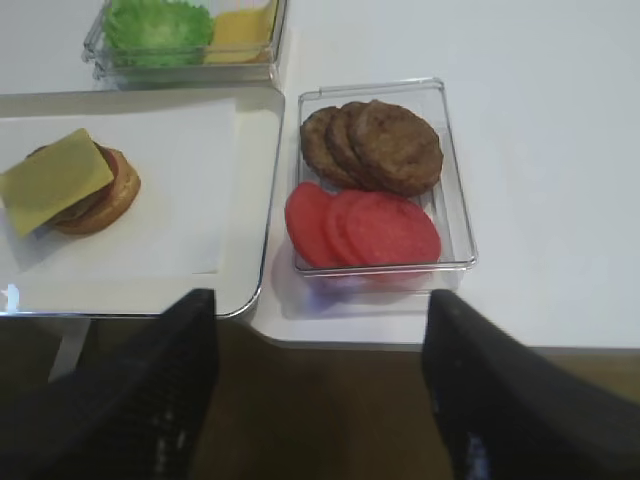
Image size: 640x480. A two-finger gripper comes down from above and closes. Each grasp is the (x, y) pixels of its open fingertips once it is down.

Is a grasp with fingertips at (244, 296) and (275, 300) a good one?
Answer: Yes

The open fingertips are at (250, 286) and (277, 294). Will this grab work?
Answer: Yes

